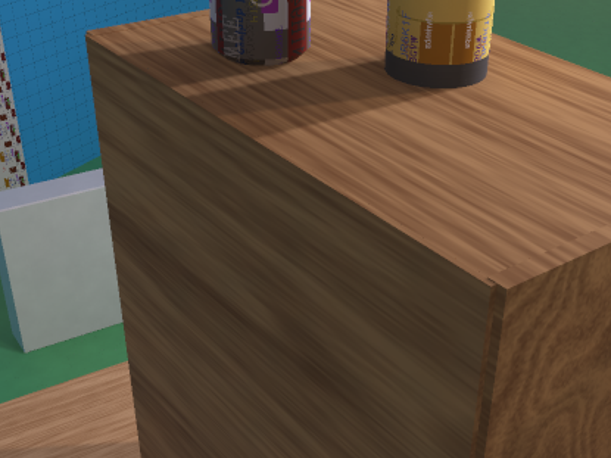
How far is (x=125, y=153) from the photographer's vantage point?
0.666 m

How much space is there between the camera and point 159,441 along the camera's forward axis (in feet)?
2.607

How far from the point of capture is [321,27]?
685 millimetres

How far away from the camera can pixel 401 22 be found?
0.575 m

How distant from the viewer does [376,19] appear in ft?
2.305

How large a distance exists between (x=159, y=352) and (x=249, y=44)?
0.259m

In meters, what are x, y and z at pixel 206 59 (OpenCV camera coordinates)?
(-0.063, -0.109, 0.623)

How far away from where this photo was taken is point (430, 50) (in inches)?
22.50

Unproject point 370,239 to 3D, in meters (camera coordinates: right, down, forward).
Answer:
(0.031, 0.005, 0.448)

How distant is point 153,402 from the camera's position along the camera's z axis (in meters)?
0.777

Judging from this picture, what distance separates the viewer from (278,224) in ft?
1.696

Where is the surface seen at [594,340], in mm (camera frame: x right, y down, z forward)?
(140, 54, 444)

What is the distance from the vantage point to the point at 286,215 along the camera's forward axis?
1.665ft
